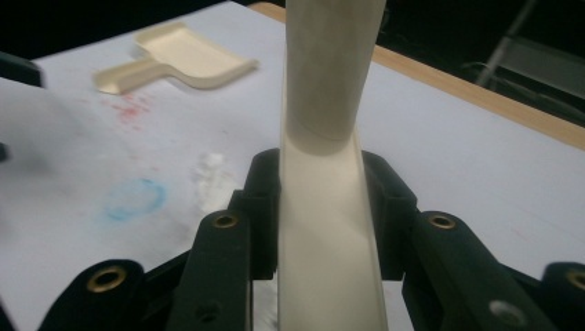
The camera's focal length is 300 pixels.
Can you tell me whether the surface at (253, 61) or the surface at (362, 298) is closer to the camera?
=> the surface at (362, 298)
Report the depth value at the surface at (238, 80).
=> 40.1 centimetres
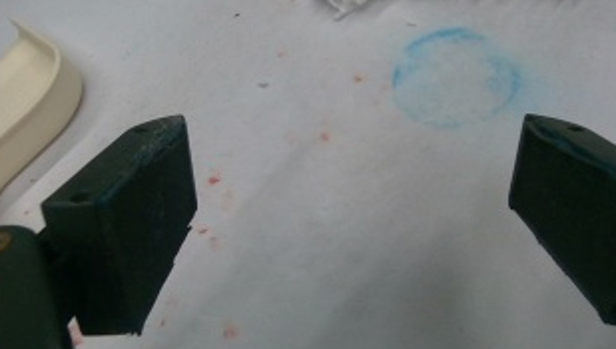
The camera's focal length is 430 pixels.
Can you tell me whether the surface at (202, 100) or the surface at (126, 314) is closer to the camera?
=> the surface at (126, 314)
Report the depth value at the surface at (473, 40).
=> 16.1 centimetres
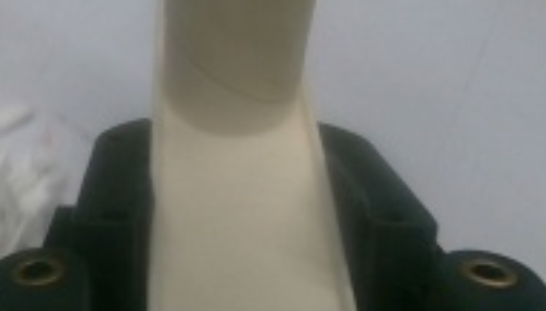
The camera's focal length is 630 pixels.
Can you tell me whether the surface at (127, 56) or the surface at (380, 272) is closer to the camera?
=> the surface at (380, 272)
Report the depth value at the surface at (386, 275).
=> 8.2 centimetres
